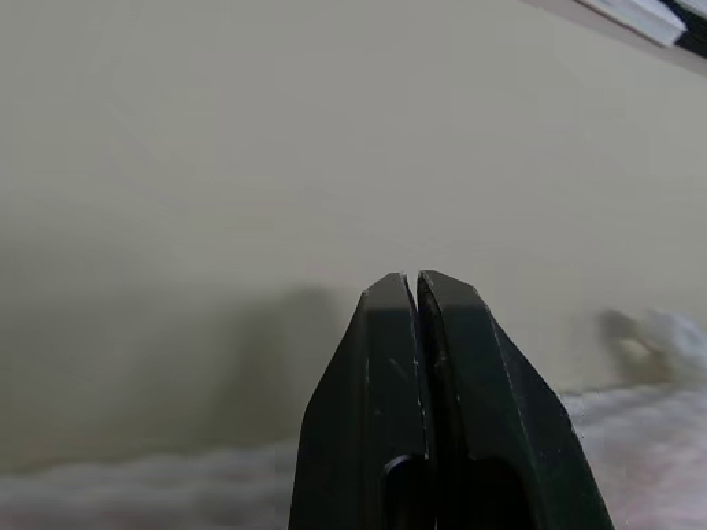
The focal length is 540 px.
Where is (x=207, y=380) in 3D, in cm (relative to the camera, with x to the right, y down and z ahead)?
(-2.5, 2.0, 9.5)

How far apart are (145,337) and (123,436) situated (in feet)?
0.061

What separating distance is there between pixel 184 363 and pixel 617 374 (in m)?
0.102

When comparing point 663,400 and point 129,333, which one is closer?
point 129,333

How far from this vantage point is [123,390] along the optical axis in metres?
0.088

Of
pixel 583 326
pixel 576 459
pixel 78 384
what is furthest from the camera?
pixel 583 326

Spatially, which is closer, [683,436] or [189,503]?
[189,503]

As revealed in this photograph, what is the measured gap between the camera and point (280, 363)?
0.338 ft

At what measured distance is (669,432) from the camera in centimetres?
11.5

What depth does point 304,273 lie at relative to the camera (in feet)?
0.399

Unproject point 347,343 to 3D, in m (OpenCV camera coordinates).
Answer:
(-0.001, 0.011, 0.078)

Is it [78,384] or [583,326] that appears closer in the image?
[78,384]

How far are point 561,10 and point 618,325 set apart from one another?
45.0cm

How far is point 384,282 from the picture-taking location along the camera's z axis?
98 millimetres

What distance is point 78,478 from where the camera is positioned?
0.253 feet

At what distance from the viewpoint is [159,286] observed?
10.5cm

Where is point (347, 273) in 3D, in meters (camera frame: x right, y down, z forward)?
(-0.001, 0.002, 0.127)

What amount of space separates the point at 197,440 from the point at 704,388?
0.120m

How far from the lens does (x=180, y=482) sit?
0.082 metres

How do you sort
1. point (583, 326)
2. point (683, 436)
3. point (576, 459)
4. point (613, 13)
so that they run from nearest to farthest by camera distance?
point (576, 459), point (683, 436), point (583, 326), point (613, 13)

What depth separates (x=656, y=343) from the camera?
0.479 ft

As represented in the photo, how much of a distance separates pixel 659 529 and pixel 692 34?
73.7cm
